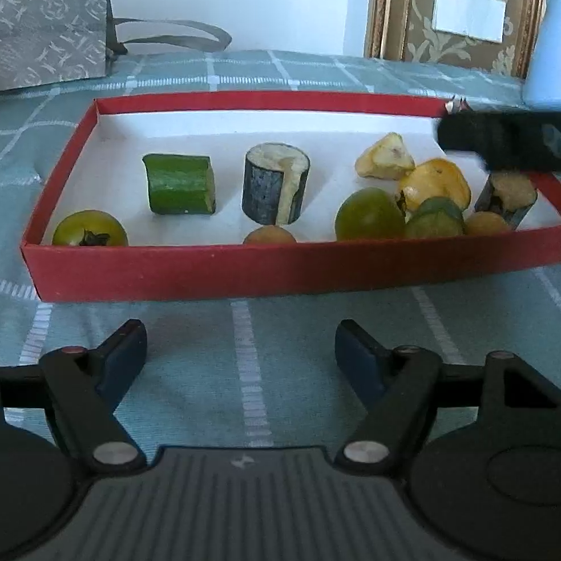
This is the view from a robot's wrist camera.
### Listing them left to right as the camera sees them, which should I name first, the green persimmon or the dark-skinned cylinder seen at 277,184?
The green persimmon.

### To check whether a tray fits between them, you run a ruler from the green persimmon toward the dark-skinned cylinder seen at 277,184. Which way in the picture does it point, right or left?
Right.

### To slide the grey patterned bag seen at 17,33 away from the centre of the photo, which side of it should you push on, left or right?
Right.

